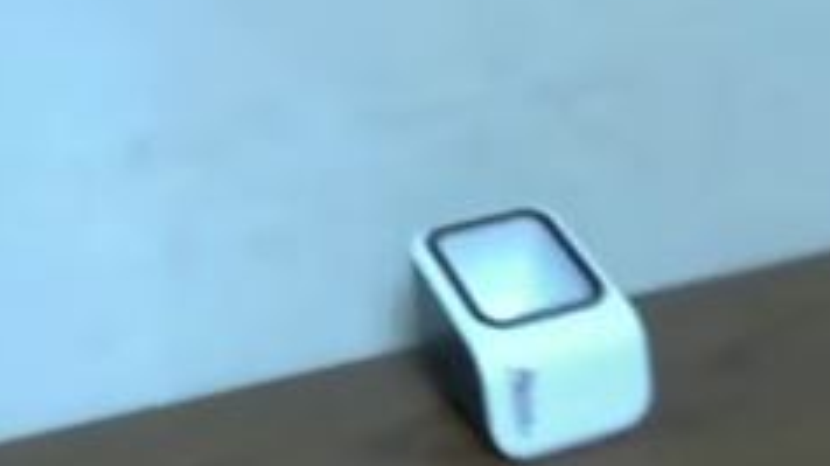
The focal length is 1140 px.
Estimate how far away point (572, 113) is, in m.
0.657
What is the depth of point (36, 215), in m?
0.593
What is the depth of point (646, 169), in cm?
68.6
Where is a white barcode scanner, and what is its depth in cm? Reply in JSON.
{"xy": [534, 334], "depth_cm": 54.6}
